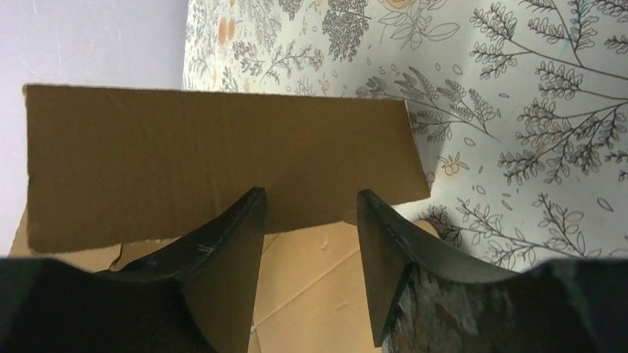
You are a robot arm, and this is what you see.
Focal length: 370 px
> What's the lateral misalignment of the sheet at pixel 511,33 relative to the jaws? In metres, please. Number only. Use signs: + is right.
0.088
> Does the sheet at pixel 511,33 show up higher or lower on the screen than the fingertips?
higher
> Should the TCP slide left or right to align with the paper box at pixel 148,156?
left
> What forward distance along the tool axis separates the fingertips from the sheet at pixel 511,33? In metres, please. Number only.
0.062
